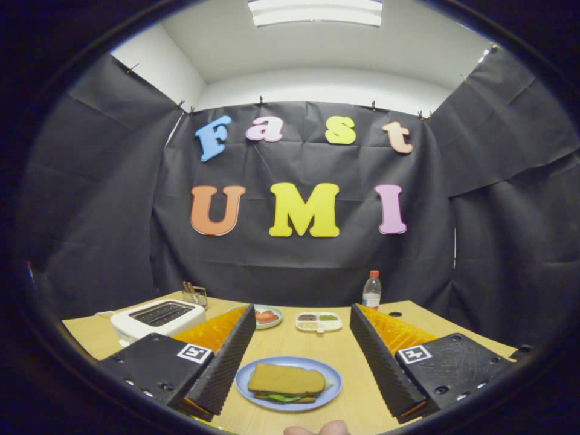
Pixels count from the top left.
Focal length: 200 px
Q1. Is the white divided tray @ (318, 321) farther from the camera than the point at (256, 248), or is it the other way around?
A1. point at (256, 248)

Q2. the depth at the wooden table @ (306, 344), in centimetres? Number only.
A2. 43.2

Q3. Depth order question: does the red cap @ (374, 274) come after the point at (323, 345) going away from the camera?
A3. yes

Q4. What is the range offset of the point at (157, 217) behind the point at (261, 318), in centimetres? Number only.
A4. 31.7

